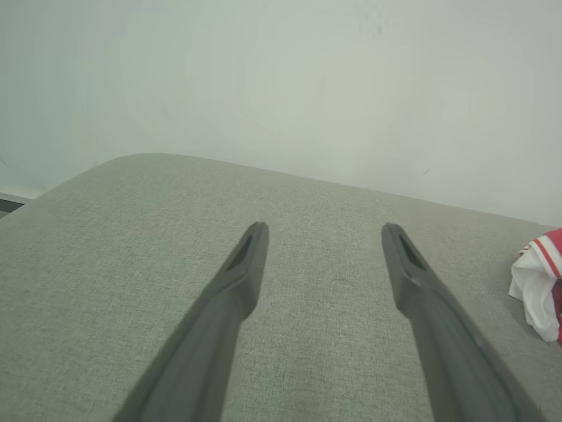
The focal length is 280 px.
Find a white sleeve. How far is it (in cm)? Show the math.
Location: (531, 286)
Opposite edges: (516, 261), (559, 328)
Apparent size = √((559 − 516)² + (328 − 261)²) = 80 px
Physical size ≈ 6.8 cm
Depth = focal length × physical size / apparent size = 280 × 6.8 / 80 = 23.8 cm
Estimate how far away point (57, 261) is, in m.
0.232
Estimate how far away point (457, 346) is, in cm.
6.2
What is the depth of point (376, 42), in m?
0.522
